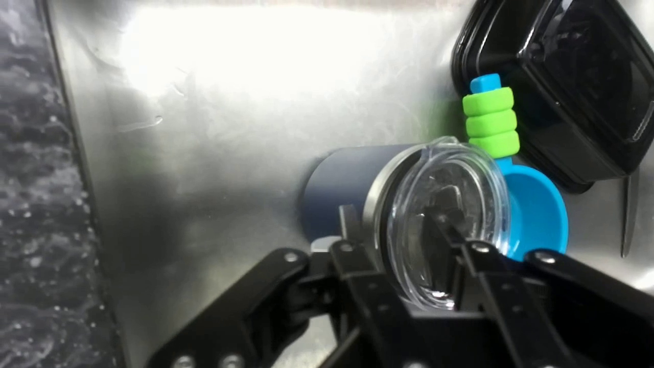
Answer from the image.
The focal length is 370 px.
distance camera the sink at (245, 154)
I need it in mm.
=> 253
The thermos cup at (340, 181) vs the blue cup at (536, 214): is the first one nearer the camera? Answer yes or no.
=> yes
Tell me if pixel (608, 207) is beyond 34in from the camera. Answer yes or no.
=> no
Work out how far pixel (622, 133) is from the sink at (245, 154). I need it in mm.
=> 332
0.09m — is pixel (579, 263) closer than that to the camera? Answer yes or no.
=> no
